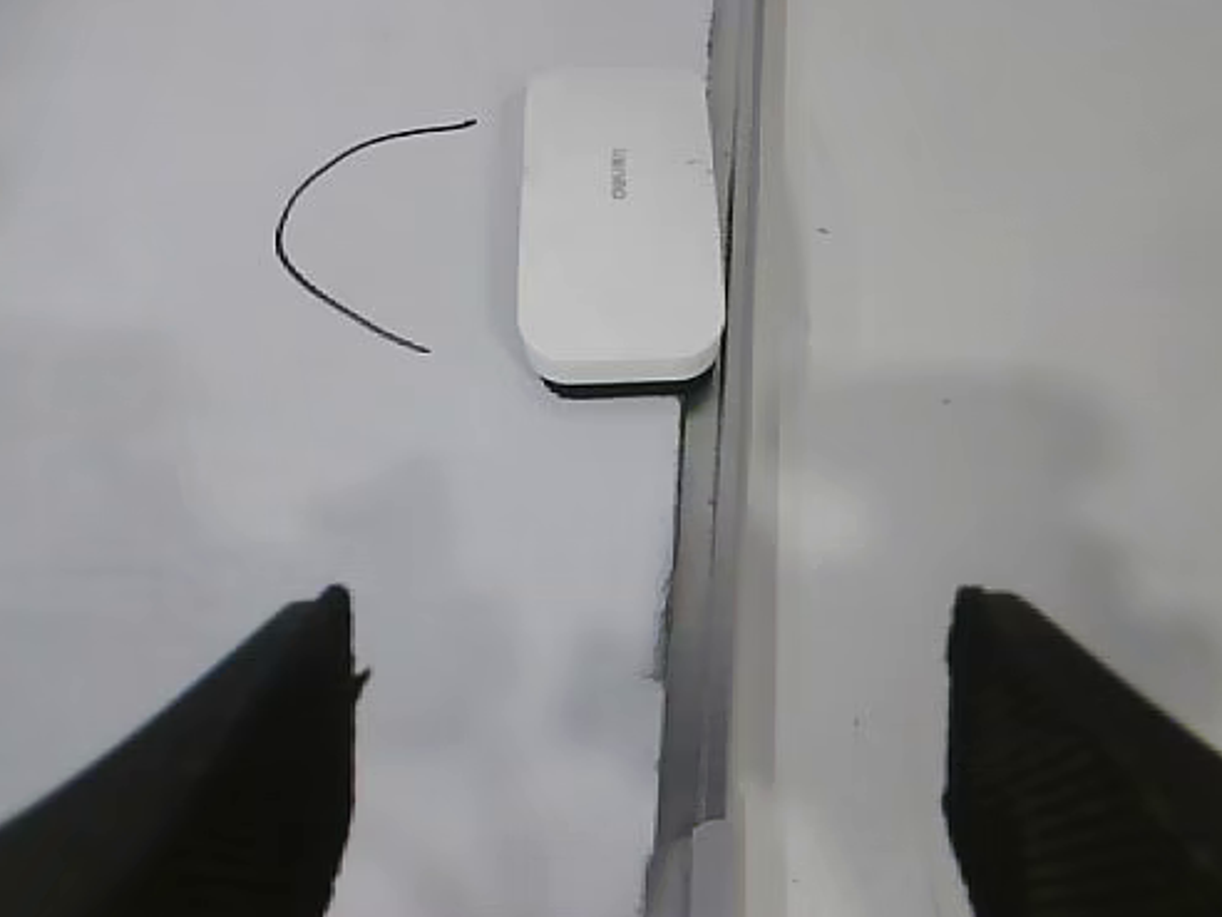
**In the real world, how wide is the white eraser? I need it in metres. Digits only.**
0.061

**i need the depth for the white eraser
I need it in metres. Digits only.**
0.366

